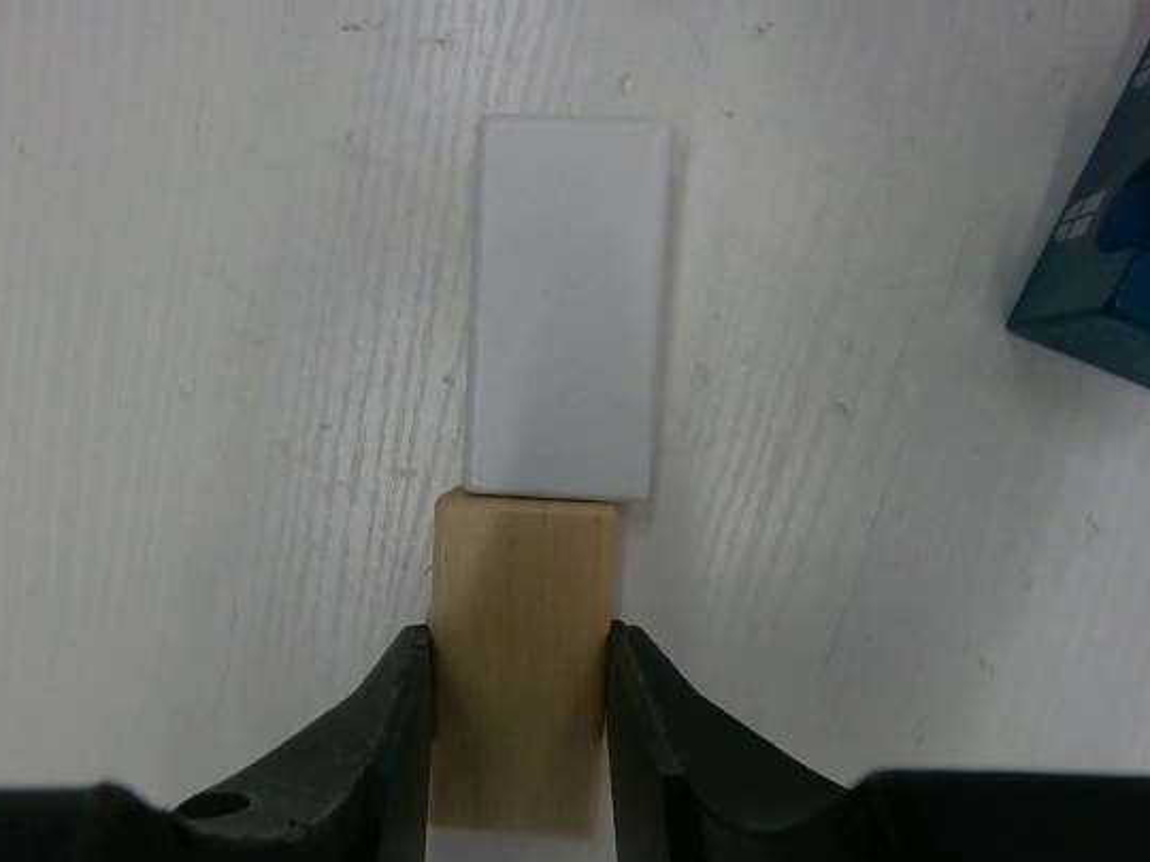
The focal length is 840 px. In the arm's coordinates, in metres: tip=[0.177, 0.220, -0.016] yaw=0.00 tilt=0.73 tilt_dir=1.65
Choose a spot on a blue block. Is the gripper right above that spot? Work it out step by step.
Blue block: pixel (1138, 299)
Going straight down, the gripper lands at: (529, 624)
Offset right in the picture ≈ 0.082 m
Offset up in the picture ≈ 0.053 m
Picture right, in the arm's axes = (cos(yaw), sin(yaw)) = (cos(0.00), sin(0.00)) = (1.000, 0.000)
Picture up, in the arm's axes = (-sin(yaw), cos(yaw)) = (0.000, 1.000)
Move = offset right · picture right + offset up · picture up = 0.082 · (1.000, 0.000) + 0.053 · (0.000, 1.000) = (0.082, 0.053) m
Goal = tip + move = (0.177, 0.220) + (0.082, 0.053) = (0.259, 0.273) m
Length of the move = √(0.082² + 0.053²) = 0.098 m
Lined up (within 0.02 m)? 0.098 ≥ 0.02, so no
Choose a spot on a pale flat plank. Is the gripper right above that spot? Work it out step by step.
Pale flat plank: pixel (569, 309)
Going straight down, the gripper lands at: (529, 624)
Offset right in the picture ≈ 0.007 m
Offset up in the picture ≈ 0.053 m
Picture right, in the arm's axes = (cos(yaw), sin(yaw)) = (cos(0.00), sin(0.00)) = (1.000, 0.000)
Picture up, in the arm's axes = (-sin(yaw), cos(yaw)) = (0.000, 1.000)
Move = offset right · picture right + offset up · picture up = 0.007 · (1.000, 0.000) + 0.053 · (0.000, 1.000) = (0.007, 0.053) m
Goal = tip + move = (0.177, 0.220) + (0.007, 0.053) = (0.184, 0.273) m
Length of the move = √(0.007² + 0.053²) = 0.053 m
Lined up (within 0.02 m)? 0.053 ≥ 0.02, so no
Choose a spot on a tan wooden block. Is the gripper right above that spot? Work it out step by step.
Tan wooden block: pixel (524, 575)
Going straight down, the gripper lands at: (529, 624)
Offset right in the picture ≈ 0.000 m
Offset up in the picture ≈ 0.011 m
Picture right, in the arm's axes = (cos(yaw), sin(yaw)) = (cos(0.00), sin(0.00)) = (1.000, 0.000)
Picture up, in the arm's axes = (-sin(yaw), cos(yaw)) = (0.000, 1.000)
Move = offset right · picture right + offset up · picture up = 0.000 · (1.000, 0.000) + 0.011 · (0.000, 1.000) = (0.000, 0.011) m
Goal = tip + move = (0.177, 0.220) + (0.000, 0.011) = (0.177, 0.231) m
Length of the move = √(0.000² + 0.011²) = 0.011 m
Lined up (within 0.02 m)? 0.011 < 0.02, so yes
